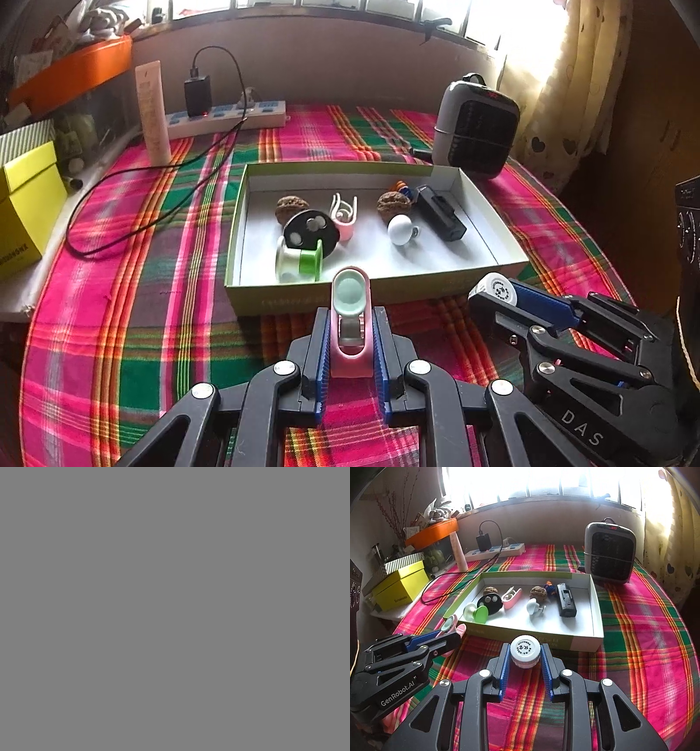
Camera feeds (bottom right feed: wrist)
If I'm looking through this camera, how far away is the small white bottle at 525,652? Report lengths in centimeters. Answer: 11.0cm
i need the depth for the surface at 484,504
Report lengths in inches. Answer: 18.7in
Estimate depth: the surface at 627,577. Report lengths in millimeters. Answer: 224mm
